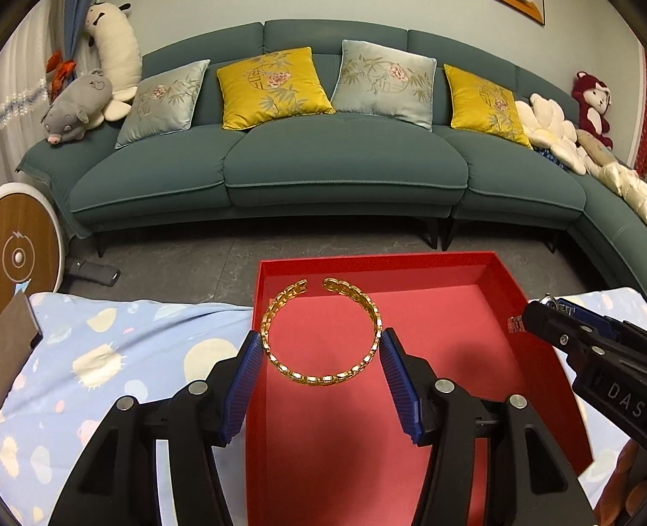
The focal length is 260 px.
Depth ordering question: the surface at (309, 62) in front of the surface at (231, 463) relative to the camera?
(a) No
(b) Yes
(a)
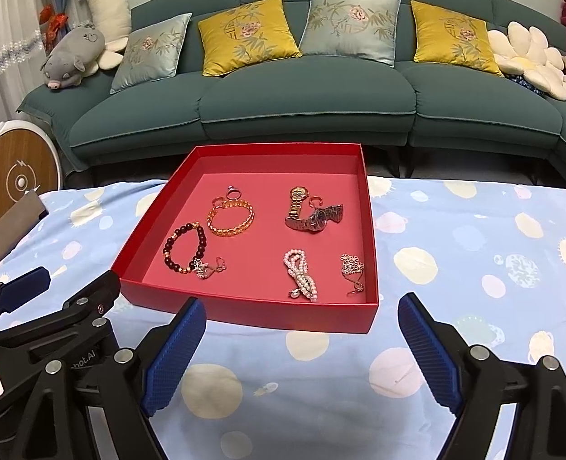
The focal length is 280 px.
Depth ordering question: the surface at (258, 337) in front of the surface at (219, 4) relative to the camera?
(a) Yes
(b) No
(a)
